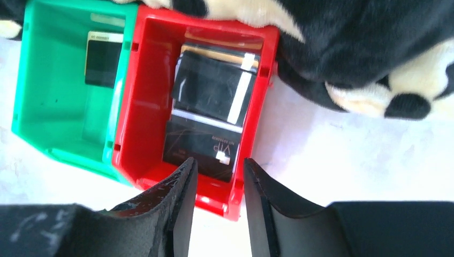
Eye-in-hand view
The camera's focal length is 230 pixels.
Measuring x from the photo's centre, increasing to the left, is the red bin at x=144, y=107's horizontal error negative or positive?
Positive
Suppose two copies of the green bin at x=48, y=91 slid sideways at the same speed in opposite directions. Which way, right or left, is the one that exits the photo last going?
Right
